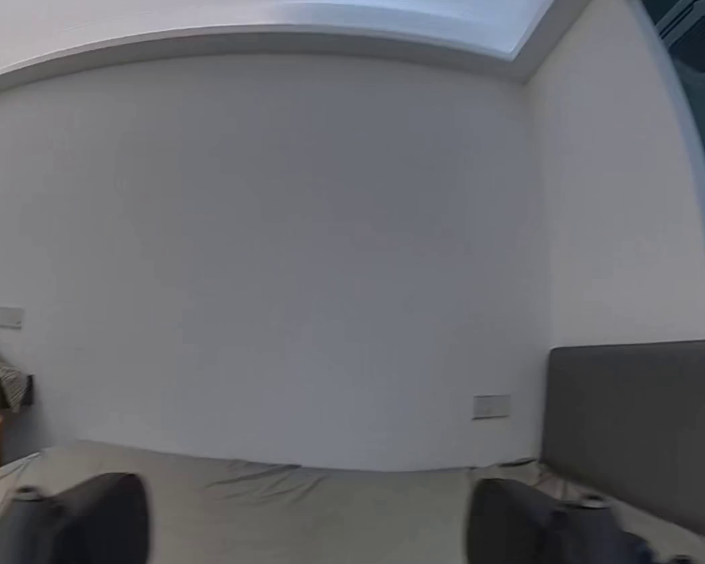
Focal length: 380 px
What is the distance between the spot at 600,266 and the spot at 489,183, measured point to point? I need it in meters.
0.631 meters
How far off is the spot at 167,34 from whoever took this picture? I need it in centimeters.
148.0 centimeters
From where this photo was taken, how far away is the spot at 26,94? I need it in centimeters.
148.5 centimeters
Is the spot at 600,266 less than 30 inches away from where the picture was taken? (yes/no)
No
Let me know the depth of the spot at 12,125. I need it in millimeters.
1444 millimeters
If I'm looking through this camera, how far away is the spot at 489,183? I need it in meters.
1.675 meters
